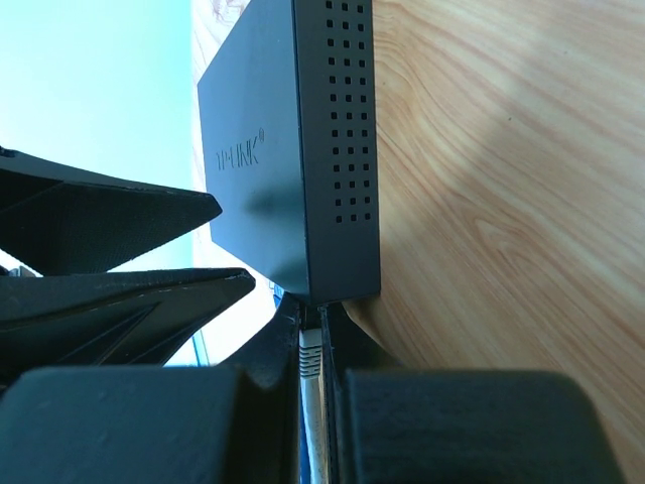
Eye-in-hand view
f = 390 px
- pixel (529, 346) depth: 0.078 meters
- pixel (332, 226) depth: 0.115 meters
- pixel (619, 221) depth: 0.061 meters
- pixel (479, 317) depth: 0.089 meters
